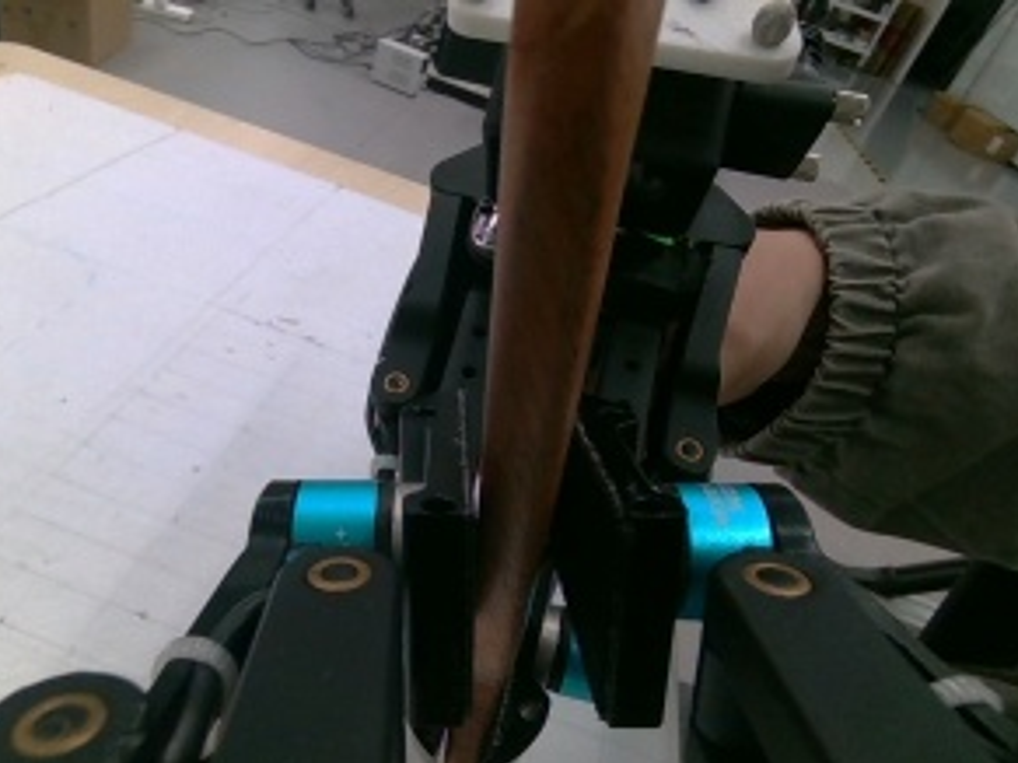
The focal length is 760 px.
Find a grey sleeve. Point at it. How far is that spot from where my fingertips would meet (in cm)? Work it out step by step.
Where the fingertips would meet: at (502, 468), depth ≈ 11.4 cm
Grey sleeve: at (974, 432), depth ≈ 23.3 cm
Ahead = object depth - fingertip depth = 23.3 - 11.4 = 11.9 cm
Right of the fingertips ≈ 15.6 cm
Down from the fingertips ≈ -0.3 cm
Straight-line distance = √(ahead² + right² + down²) = √(11.9² + 15.6² + (-0.3)²) = 19.6 cm
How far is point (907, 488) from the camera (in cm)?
25.0
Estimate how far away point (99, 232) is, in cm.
41.2
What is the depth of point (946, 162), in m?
4.07
